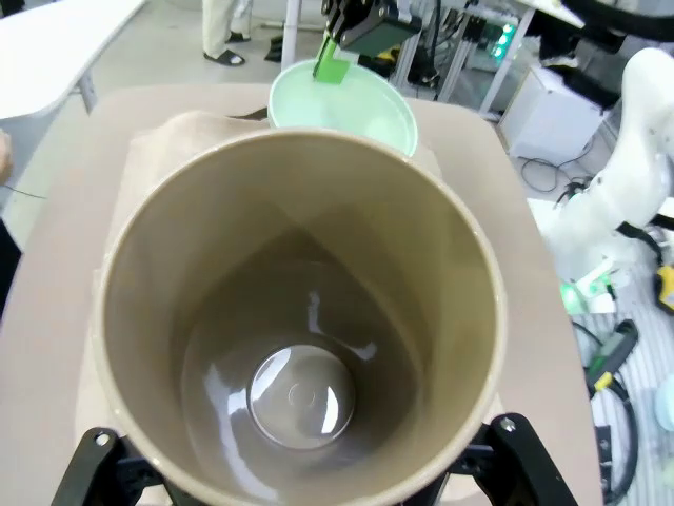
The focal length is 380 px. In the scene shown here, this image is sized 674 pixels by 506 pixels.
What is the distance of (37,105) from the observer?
0.46 metres

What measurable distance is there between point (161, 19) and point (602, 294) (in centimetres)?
321.8

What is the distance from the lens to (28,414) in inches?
9.34

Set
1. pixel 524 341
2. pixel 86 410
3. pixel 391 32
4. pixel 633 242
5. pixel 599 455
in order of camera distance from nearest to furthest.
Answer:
1. pixel 391 32
2. pixel 86 410
3. pixel 524 341
4. pixel 599 455
5. pixel 633 242

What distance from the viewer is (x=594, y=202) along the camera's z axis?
18.79 inches

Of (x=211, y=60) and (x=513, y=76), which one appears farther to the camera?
(x=513, y=76)

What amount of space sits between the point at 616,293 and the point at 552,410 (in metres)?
0.37

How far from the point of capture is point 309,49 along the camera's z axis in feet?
7.45

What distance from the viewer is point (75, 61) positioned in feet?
1.76

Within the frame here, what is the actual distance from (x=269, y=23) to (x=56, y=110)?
161.3 centimetres

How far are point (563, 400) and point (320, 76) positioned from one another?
0.38 meters

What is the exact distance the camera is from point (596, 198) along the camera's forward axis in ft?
1.54

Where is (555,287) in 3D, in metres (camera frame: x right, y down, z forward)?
(0.263, 0.030, 0.390)

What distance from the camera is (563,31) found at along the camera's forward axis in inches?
60.46

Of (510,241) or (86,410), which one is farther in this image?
(510,241)

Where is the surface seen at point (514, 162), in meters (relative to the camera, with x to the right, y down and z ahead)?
(1.043, -0.552, 1.936)

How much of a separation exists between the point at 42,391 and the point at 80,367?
4.6 cm

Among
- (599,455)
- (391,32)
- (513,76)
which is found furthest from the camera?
(513,76)

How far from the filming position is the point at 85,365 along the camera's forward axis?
273 millimetres

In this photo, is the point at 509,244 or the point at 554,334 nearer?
the point at 554,334

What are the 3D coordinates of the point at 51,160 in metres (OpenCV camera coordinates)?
(-1.344, -0.484, 1.460)

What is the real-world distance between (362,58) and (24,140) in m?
1.87

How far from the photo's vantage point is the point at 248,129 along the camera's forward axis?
42.3 centimetres
